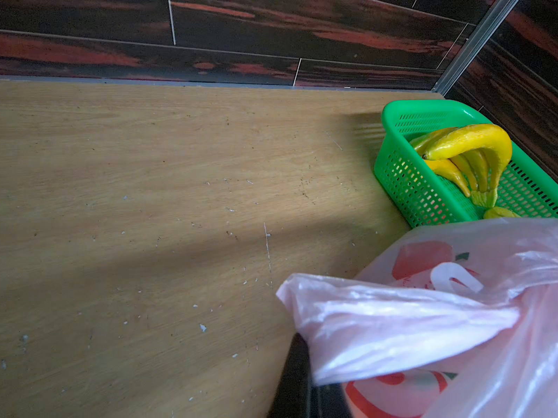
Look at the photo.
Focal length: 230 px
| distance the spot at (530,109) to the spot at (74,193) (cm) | 88 |
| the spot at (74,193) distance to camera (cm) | 28 |
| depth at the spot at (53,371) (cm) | 20 |
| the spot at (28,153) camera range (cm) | 30 |
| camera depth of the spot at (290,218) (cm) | 31 |
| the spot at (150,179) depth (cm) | 31 |
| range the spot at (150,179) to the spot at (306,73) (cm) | 38 |
